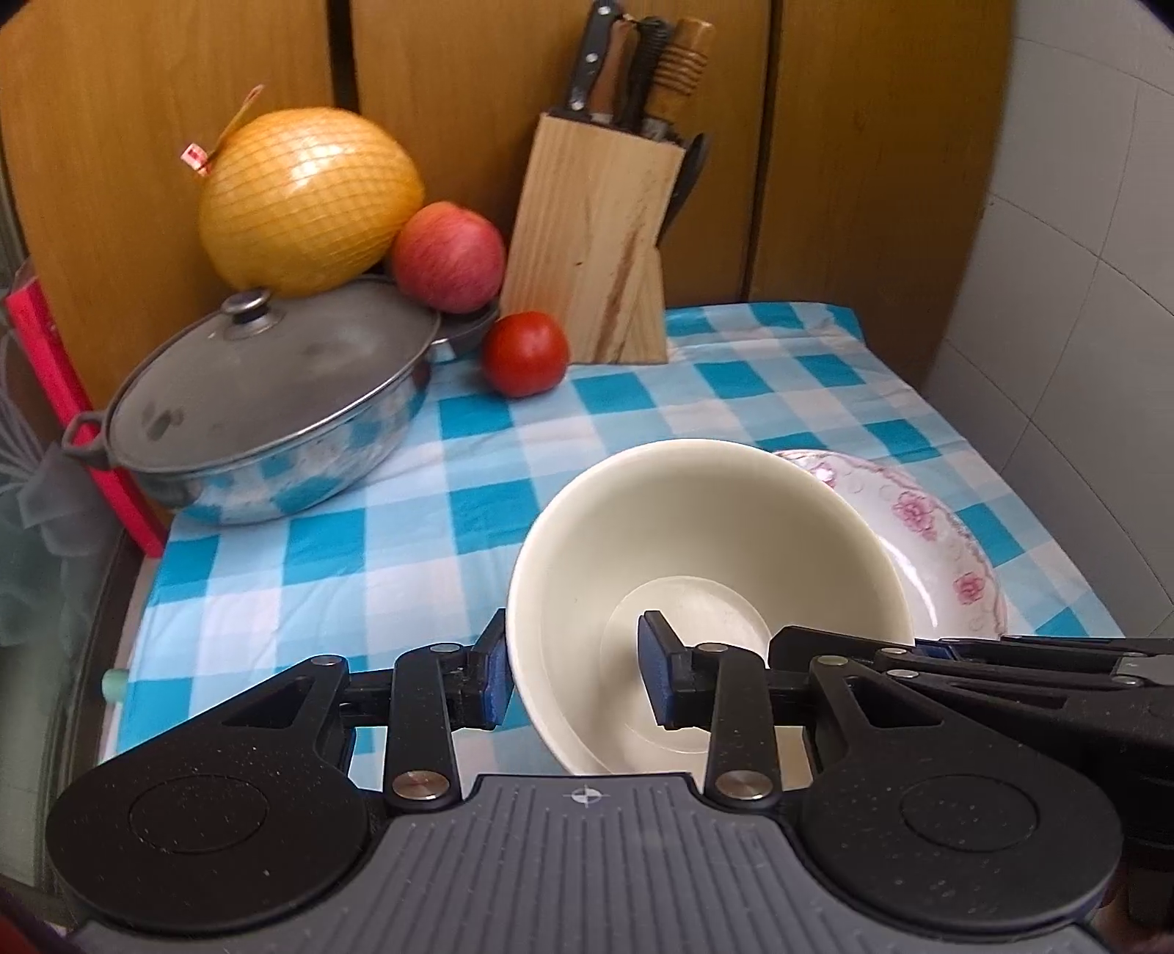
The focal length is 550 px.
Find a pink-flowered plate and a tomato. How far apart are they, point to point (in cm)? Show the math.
Pink-flowered plate: pixel (947, 544), depth ~ 26.4 cm
Tomato: pixel (525, 353), depth ~ 39.2 cm
Gap across the image ~ 28.4 cm
Depth gap = 39.2 - 26.4 = 12.8 cm
Straight-line distance = sqrt(gap across the image**2 + depth gap**2) = sqrt(28.4**2 + 12.8**2) = 31.2 cm
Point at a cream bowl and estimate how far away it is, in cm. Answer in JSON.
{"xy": [705, 544], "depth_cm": 17.7}
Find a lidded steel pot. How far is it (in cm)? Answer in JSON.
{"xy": [265, 404], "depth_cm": 26.9}
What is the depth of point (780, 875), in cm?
4.4
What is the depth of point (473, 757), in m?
0.221
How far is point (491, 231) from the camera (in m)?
0.345
